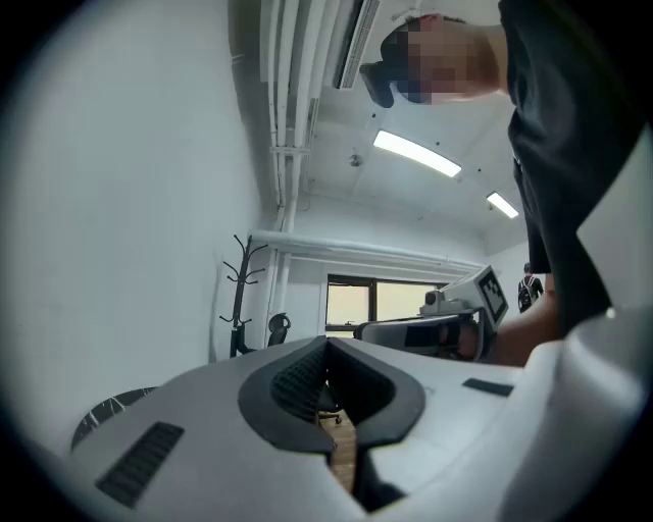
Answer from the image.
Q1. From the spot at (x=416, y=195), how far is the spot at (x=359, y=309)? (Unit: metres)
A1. approximately 2.39m

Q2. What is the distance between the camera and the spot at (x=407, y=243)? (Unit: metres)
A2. approximately 2.66m

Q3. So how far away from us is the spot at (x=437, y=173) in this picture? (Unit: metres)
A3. approximately 1.99m

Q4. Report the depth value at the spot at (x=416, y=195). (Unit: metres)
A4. approximately 2.51m

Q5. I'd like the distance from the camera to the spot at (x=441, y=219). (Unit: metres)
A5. approximately 3.03m

